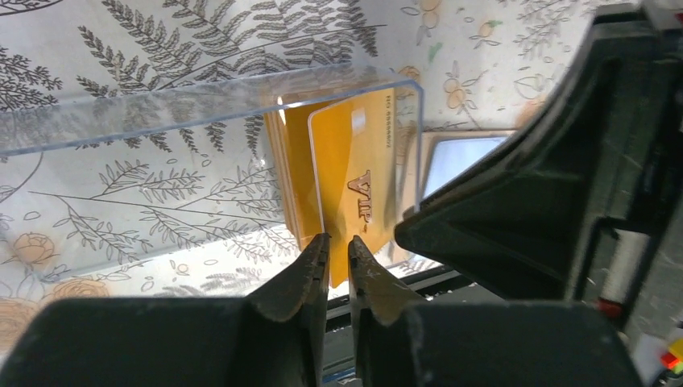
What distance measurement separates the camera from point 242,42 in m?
0.17

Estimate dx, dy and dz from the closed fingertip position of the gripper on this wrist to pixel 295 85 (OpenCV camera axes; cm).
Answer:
(-1.9, -7.0, 0.8)

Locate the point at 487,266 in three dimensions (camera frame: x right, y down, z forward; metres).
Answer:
(0.062, 0.030, 0.149)

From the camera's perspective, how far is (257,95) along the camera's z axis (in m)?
0.15

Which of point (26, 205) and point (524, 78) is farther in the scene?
point (524, 78)

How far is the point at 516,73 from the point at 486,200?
0.14 metres

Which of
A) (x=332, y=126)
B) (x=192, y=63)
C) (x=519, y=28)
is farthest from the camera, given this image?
(x=519, y=28)

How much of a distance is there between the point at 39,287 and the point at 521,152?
0.811 ft

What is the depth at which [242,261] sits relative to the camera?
0.23 m

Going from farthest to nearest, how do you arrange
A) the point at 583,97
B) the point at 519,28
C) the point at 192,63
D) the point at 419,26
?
the point at 519,28
the point at 419,26
the point at 192,63
the point at 583,97

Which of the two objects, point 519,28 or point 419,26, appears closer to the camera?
point 419,26

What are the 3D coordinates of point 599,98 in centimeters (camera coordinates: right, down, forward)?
(6.5, -2.5, 8.7)

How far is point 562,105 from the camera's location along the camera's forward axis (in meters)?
0.09

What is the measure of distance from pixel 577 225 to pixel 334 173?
0.299 ft

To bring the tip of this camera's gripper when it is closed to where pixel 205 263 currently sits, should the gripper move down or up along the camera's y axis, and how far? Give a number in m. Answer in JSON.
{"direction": "down", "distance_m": 0.023}

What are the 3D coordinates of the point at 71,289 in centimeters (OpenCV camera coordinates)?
(-15.5, 5.3, 19.5)

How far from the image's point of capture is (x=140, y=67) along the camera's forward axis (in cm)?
15.7

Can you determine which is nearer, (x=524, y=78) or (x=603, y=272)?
(x=603, y=272)

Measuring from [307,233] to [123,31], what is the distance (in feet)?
0.39

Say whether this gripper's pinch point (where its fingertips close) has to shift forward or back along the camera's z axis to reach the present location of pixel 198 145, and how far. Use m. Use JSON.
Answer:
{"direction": "forward", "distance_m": 0.032}

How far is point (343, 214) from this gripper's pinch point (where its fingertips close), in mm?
18

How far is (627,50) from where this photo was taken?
7.7cm

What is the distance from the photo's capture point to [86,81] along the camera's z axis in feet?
0.50

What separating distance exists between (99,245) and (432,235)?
177 mm

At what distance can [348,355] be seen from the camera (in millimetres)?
306

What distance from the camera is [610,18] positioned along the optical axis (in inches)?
4.08
